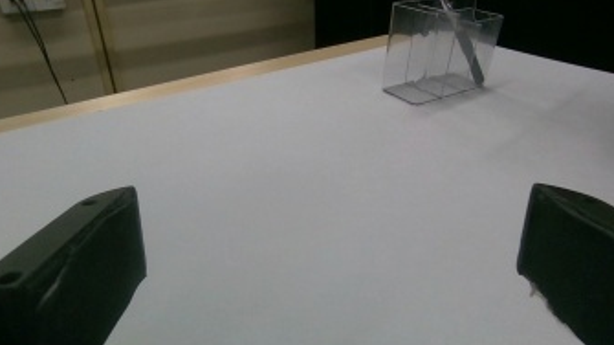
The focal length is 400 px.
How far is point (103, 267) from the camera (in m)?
0.071
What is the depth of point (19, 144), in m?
0.363
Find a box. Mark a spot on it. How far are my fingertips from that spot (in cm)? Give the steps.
Where the fingertips would meet: at (328, 197), depth ≈ 11.2 cm
Box: at (427, 52), depth ≈ 41.3 cm
Forward = object depth - fingertip depth = 41.3 - 11.2 = 30.1 cm
Right of the fingertips ≈ 13.3 cm
Down from the fingertips ≈ -13.4 cm
Distance = √(forward² + right² + down²) = √(30.1² + 13.3² + (-13.4)²) = 35.5 cm
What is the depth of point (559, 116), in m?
0.430
